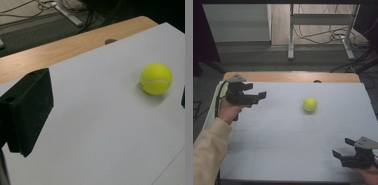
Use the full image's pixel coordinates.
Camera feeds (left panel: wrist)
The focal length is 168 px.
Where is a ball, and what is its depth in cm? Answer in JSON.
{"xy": [156, 78], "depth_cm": 32.2}
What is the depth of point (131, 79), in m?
0.386
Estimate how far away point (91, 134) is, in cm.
28.3
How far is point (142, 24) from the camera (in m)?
0.618
